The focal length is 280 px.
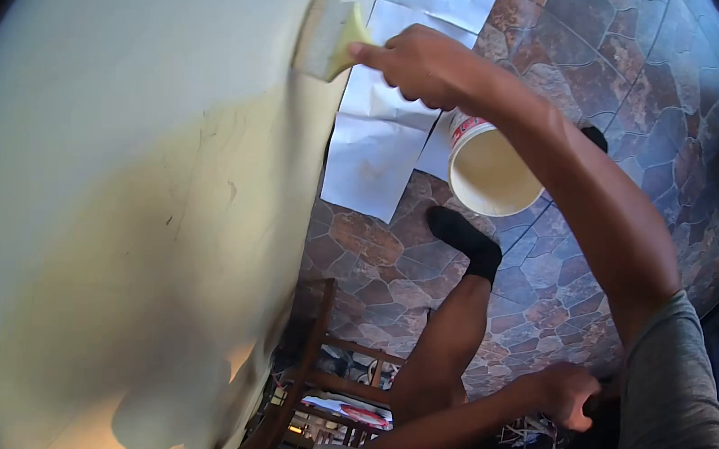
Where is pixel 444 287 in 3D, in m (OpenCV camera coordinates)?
(0.297, 0.220, 0.916)

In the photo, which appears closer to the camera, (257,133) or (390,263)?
(257,133)

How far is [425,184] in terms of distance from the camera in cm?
68.6

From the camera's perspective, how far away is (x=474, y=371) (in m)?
1.370

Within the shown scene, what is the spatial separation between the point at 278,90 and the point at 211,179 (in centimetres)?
13.3

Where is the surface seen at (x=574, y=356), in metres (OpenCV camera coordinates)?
(1.184, 0.708, 1.040)

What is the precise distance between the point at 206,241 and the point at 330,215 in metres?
0.569

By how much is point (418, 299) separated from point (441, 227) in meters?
0.410

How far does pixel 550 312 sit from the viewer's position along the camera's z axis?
880mm

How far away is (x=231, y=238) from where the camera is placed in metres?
0.349

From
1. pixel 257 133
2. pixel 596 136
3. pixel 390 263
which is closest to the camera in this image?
pixel 257 133

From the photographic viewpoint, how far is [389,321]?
1.168 meters

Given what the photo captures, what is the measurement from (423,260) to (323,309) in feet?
1.285

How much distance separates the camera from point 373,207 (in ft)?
2.527

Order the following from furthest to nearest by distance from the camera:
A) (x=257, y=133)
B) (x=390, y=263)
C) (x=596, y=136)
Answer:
(x=390, y=263) > (x=596, y=136) > (x=257, y=133)

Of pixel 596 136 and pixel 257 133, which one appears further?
pixel 596 136

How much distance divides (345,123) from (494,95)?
49.7cm

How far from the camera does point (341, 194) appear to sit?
77.1 cm

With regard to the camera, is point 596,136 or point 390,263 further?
point 390,263

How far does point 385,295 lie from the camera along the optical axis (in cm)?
104.2

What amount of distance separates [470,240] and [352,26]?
0.610 m

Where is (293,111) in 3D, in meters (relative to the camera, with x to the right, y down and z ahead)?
(-0.095, -0.164, 0.368)

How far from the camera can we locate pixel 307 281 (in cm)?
113.4
